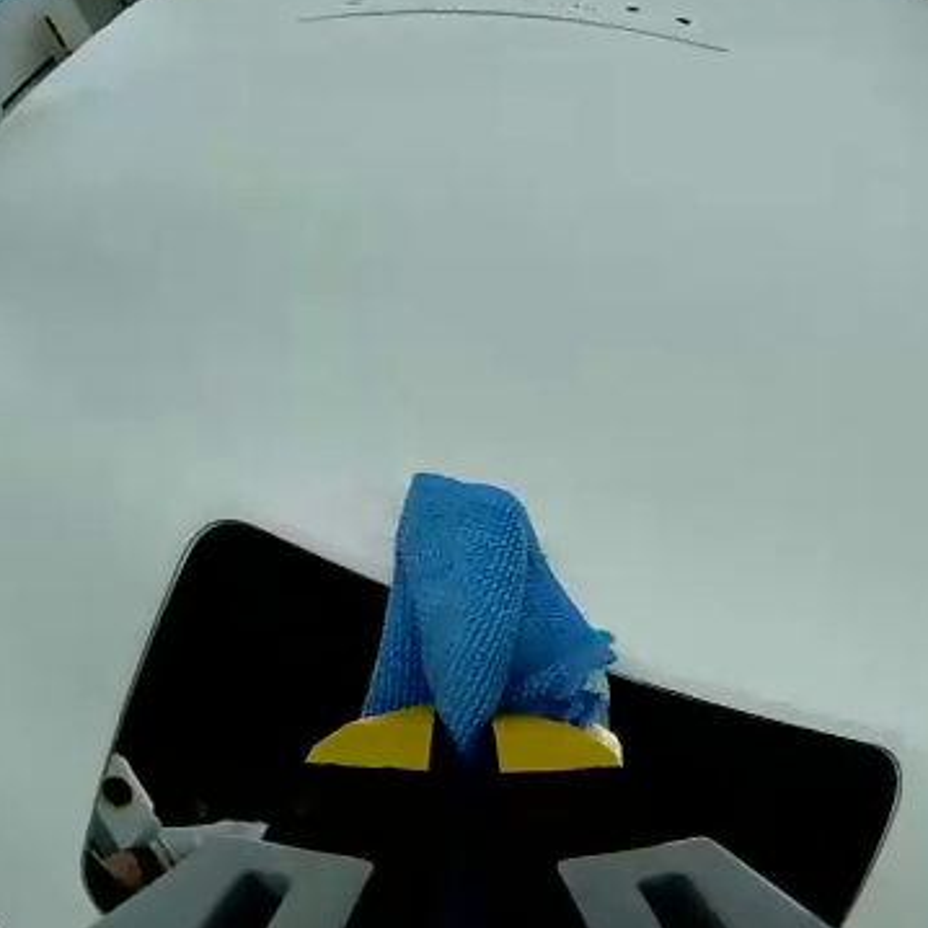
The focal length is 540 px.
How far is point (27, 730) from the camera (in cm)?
13.8
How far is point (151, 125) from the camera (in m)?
0.259
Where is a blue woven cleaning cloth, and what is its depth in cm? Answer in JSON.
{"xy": [487, 637], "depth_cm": 10.1}
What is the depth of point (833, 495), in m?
0.127
